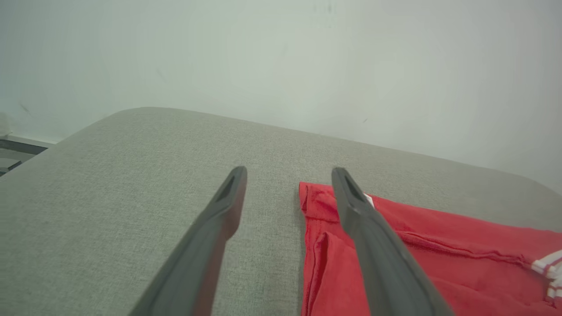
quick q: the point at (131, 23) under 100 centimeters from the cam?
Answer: Yes
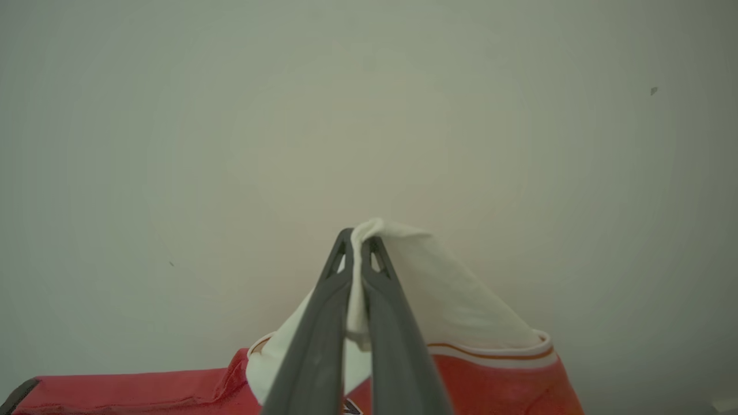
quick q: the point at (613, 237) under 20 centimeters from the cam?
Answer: No
